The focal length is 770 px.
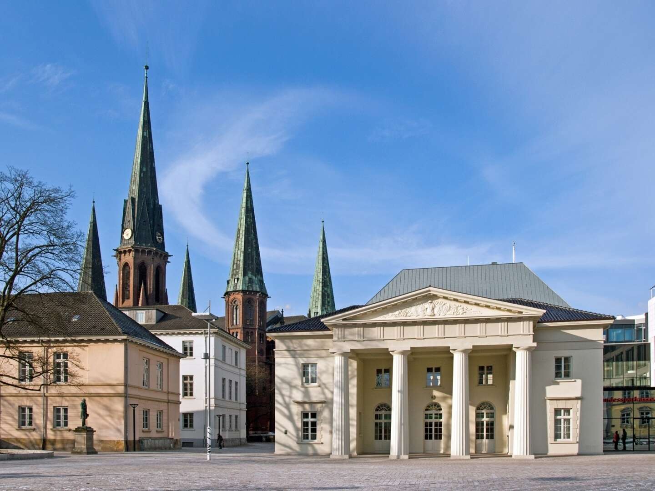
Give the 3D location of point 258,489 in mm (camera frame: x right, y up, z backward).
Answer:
(-1688, -5940, -18703)

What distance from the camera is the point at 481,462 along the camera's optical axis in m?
36.5

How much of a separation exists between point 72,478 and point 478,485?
37.1 ft

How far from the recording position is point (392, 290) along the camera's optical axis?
189ft

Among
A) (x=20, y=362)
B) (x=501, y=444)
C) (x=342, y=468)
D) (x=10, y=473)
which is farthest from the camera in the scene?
(x=501, y=444)

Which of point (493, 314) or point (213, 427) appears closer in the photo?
point (493, 314)

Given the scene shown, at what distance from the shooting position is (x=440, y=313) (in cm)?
4409

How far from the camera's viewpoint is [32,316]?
1526 inches

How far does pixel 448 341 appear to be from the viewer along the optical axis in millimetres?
43719

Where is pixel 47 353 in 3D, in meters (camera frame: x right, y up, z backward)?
(-17.74, -6.81, -48.62)

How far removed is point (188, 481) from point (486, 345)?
25.7m

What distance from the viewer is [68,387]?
1925 inches

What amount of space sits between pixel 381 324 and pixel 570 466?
15.5 m

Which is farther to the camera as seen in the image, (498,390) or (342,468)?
(498,390)

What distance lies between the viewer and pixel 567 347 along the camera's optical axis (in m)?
45.1

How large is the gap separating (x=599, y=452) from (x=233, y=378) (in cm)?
4388

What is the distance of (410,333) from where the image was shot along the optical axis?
1750 inches

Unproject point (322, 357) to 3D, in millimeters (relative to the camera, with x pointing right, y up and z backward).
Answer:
(-305, -7139, -49125)

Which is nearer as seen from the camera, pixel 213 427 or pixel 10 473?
pixel 10 473

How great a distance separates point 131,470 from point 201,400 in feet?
154

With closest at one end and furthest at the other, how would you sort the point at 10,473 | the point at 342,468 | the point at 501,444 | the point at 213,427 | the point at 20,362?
the point at 10,473, the point at 342,468, the point at 20,362, the point at 501,444, the point at 213,427

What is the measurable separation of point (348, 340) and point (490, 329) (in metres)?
8.15

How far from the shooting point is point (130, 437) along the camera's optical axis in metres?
48.8
